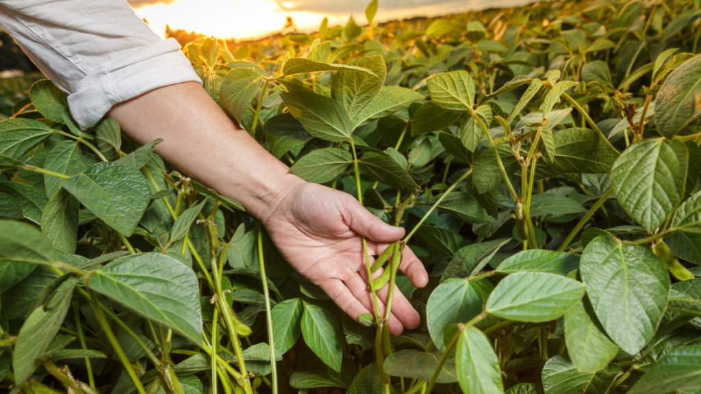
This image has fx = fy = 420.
1. The shirt cuff length? A rough figure will do.
About 5 inches, I think.
2. Quick one: depth of the shirt cuff? A rough figure will do.
18 inches.
